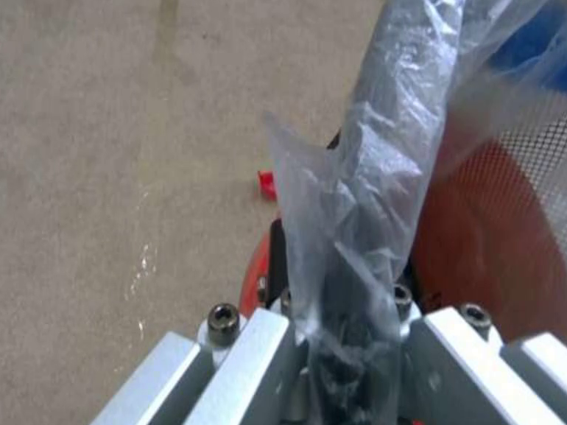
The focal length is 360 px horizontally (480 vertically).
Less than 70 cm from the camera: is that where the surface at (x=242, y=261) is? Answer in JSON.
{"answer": true}

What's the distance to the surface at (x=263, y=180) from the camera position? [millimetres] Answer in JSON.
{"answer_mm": 572}

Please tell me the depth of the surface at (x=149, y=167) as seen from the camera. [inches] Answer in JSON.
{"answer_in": 23.1}

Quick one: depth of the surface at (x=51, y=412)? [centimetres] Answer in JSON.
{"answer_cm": 38.8}

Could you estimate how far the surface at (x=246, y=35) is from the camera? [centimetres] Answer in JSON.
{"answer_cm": 82.8}

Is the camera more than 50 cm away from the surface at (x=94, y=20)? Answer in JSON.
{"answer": true}

